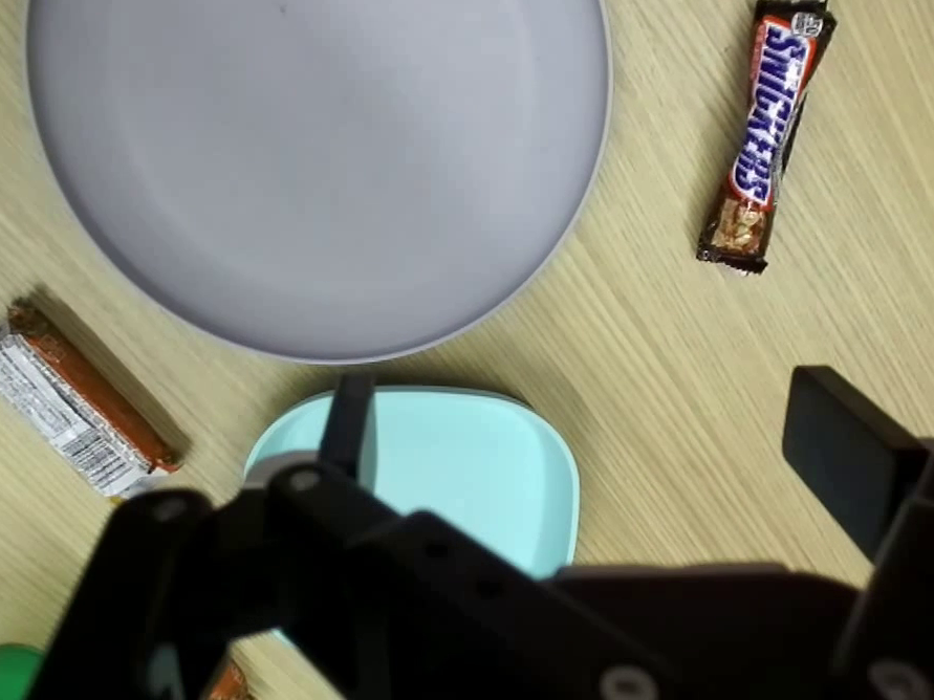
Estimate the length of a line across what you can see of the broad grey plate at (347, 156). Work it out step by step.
Real size ≈ 26.1 cm
Opposite edges: (46, 155), (600, 155)
Size in pixels = 600 - 46 = 554 px
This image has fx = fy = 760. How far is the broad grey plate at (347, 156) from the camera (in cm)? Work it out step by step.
Depth = focal length · real size / size in pixels = 760 · 26.1 / 554 = 35.8 cm
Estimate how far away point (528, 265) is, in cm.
39.1
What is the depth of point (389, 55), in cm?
35.6
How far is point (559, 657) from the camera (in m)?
0.072
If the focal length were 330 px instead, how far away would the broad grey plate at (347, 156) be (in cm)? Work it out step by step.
Depth = focal length · real size / size in pixels = 330 · 26.1 / 554 = 15.5 cm
